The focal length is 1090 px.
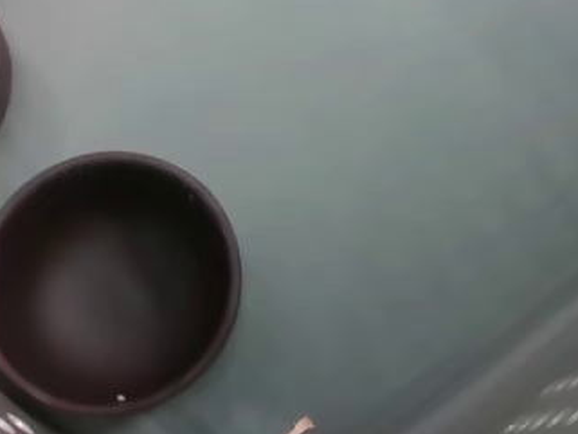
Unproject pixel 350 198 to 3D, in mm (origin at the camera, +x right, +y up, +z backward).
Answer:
(13, 4, -228)

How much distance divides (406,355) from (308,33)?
0.072 meters

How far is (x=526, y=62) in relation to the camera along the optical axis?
0.767ft

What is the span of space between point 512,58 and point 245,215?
0.066 metres

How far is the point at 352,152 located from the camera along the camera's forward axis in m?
0.230

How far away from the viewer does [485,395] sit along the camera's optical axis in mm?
216

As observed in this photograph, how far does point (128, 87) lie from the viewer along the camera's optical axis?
0.234 m

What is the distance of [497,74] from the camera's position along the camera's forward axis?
233 millimetres

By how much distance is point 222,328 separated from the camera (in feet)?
0.657

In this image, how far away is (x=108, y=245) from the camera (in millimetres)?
220

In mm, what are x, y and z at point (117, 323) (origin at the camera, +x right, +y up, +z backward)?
(-34, -21, -218)

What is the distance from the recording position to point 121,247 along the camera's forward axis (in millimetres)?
220

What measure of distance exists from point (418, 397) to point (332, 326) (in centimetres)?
2.2

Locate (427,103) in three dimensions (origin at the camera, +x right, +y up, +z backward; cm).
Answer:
(2.9, 2.4, -23.2)

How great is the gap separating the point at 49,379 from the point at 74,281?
0.89 inches

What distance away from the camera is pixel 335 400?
218 millimetres

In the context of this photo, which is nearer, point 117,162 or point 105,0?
point 117,162

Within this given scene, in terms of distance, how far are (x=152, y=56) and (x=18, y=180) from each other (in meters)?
0.039

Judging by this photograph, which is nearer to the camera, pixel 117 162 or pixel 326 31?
pixel 117 162
